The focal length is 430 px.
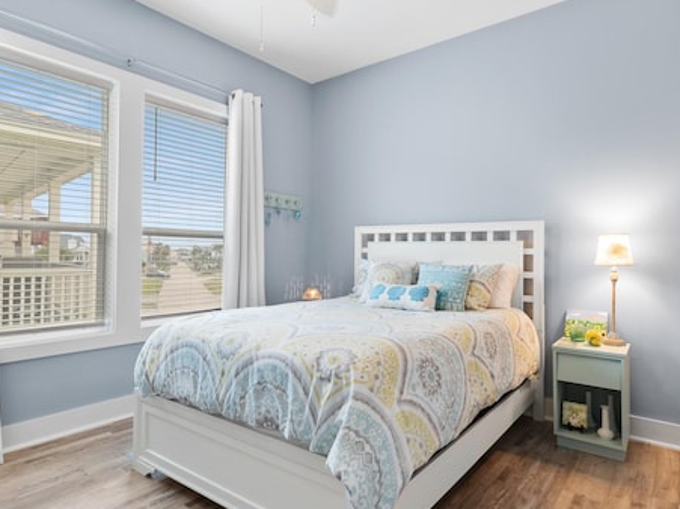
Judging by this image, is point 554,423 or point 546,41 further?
point 546,41

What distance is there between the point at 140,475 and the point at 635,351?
9.86ft

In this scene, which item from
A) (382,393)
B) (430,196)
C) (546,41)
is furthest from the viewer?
(430,196)

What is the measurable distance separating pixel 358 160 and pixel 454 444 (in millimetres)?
2943

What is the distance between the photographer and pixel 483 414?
2.20 meters

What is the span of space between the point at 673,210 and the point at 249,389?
266 centimetres

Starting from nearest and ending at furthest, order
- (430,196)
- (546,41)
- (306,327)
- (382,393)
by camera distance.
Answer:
(382,393) < (306,327) < (546,41) < (430,196)

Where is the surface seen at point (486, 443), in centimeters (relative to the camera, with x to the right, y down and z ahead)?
(76, 98, 218)

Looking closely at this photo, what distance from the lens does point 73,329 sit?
9.77ft

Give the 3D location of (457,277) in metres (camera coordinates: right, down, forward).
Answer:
(0.77, 0.16, 2.79)

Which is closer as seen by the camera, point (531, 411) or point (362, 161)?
point (531, 411)

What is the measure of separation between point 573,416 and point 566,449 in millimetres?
199

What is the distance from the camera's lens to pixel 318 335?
1.83 meters

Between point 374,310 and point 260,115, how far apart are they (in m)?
2.17

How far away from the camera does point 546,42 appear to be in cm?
310

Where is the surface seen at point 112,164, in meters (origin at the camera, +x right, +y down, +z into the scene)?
(-1.58, -0.62, 3.10)

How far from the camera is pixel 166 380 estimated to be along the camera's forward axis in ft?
6.80

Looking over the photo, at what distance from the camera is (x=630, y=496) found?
198 cm

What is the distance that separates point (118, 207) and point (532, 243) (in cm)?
295

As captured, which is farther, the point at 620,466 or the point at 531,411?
the point at 531,411

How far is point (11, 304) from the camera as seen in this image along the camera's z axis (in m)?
2.72

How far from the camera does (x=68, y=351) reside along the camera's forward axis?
283cm

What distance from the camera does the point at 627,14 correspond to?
2771 mm
